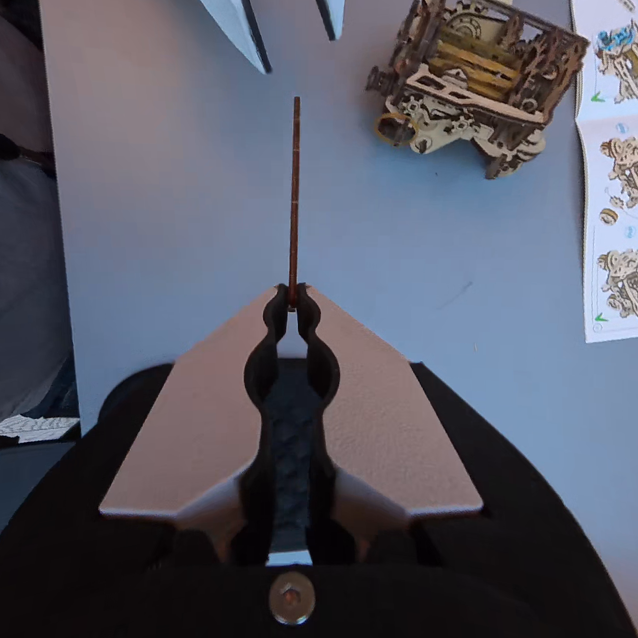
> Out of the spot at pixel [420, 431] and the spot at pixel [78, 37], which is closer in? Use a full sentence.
Between the spot at pixel [78, 37] and the spot at pixel [420, 431], the nearer to the camera turns out to be the spot at pixel [420, 431].
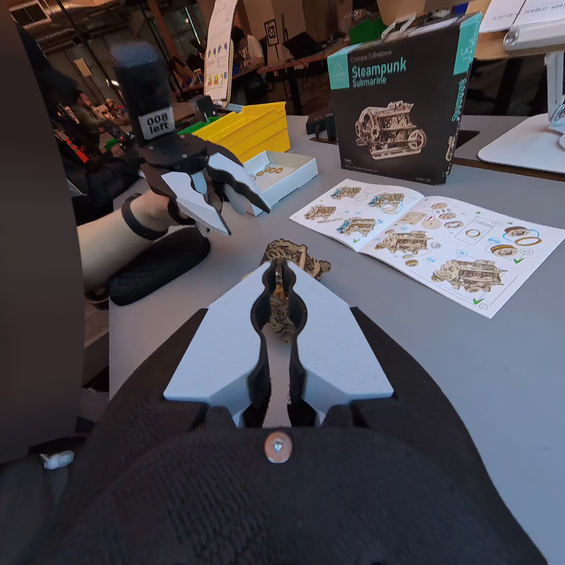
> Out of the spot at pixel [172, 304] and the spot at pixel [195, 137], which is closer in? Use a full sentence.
Between the spot at pixel [195, 137] and the spot at pixel [172, 304], the nearer to the camera turns out to be the spot at pixel [195, 137].
